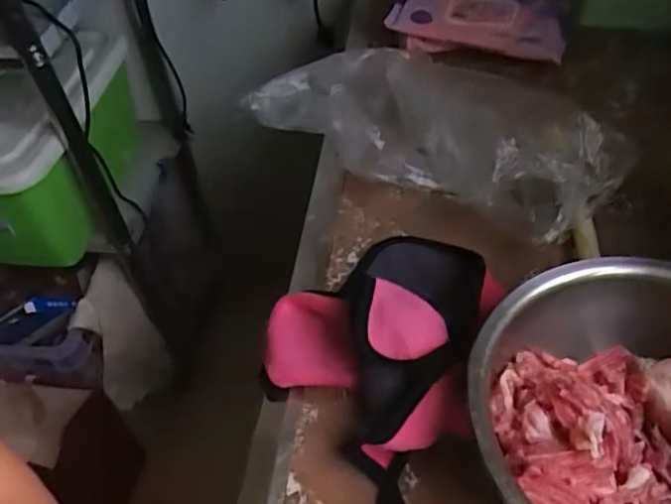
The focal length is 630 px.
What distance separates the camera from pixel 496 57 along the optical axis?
74.7 centimetres

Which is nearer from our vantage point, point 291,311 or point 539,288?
point 539,288

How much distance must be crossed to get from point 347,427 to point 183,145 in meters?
0.878

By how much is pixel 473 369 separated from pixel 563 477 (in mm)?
79

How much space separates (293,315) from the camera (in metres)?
0.513

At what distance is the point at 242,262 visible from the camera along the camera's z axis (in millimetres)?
1415

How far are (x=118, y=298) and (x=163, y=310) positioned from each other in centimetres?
37.0

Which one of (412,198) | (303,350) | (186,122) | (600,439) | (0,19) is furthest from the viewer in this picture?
(186,122)

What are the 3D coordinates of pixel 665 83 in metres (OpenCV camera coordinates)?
(0.360, -0.183, 0.682)

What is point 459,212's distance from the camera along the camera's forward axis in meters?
0.585

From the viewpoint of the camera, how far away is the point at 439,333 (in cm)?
44.4

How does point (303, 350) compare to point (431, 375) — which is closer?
point (431, 375)

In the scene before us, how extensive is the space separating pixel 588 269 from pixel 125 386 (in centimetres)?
102.1

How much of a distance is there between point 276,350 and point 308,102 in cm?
25.3

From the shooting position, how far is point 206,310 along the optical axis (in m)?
1.487

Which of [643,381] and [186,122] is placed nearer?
[643,381]

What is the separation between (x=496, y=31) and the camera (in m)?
0.774

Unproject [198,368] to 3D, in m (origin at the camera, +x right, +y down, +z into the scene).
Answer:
(-0.340, 0.289, 1.549)

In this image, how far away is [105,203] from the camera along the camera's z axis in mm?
995

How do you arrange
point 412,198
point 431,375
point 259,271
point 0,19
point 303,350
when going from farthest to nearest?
point 259,271 → point 0,19 → point 412,198 → point 303,350 → point 431,375

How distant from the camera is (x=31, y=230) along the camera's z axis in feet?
3.124

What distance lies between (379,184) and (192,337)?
3.336ft

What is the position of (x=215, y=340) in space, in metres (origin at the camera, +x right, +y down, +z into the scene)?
(-0.291, 0.216, 1.524)
